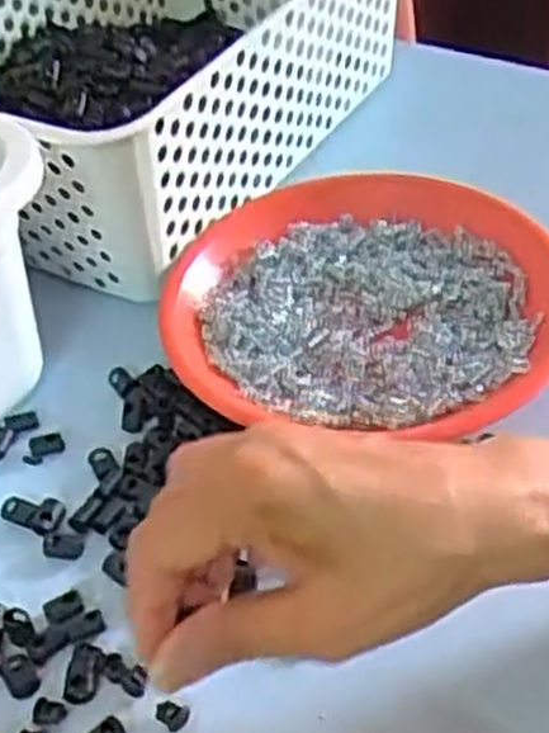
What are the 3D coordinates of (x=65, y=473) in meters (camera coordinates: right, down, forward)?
(-0.092, 0.047, 0.446)

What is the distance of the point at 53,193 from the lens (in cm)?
48.4

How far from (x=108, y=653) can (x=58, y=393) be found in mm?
150

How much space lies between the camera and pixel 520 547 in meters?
0.305

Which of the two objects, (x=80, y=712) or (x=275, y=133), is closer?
(x=80, y=712)

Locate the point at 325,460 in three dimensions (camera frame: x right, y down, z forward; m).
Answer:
(0.016, 0.030, 0.313)

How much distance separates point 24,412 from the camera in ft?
1.556

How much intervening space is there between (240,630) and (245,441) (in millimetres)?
59

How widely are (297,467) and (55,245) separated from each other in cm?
25.7

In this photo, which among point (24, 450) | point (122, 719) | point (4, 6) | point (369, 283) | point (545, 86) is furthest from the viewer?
point (545, 86)

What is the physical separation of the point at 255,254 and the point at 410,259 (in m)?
0.080

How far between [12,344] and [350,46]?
0.276 m

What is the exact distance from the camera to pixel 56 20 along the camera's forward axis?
25.12 inches

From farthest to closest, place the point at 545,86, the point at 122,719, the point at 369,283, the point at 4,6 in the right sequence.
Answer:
1. the point at 545,86
2. the point at 4,6
3. the point at 369,283
4. the point at 122,719

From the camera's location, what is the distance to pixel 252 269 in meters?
0.518

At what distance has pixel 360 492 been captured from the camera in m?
0.306

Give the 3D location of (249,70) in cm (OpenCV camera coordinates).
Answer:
(-1.3, -14.9, 50.6)

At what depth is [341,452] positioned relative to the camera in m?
0.317

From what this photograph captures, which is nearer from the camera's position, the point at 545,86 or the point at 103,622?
the point at 103,622

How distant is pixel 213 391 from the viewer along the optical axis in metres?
0.448

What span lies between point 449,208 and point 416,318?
7.3cm

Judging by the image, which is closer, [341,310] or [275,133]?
[341,310]

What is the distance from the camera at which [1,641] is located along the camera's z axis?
0.383 m
